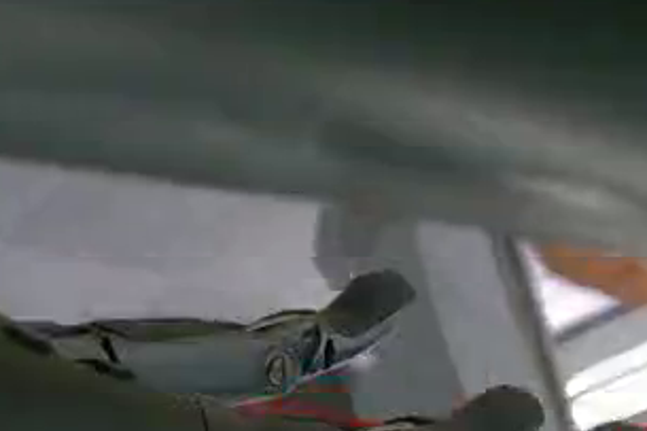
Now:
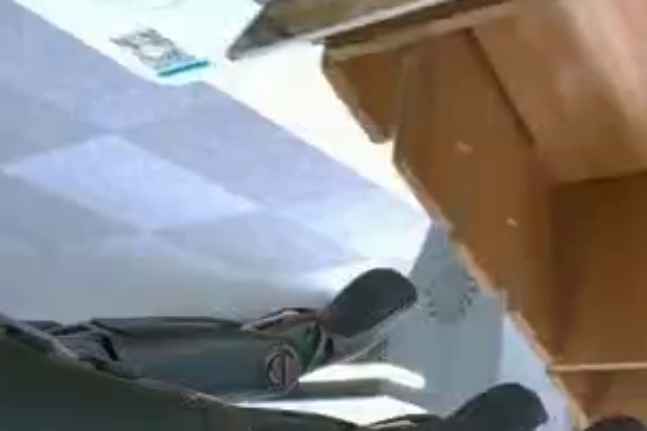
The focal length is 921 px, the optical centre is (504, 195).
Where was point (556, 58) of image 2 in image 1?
out of view
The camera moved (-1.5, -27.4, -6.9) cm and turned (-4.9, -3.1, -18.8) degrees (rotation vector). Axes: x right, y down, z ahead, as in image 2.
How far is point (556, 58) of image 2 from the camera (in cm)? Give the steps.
Same point in image 1: out of view, so can't triangulate
Depth ~ 24.0 cm
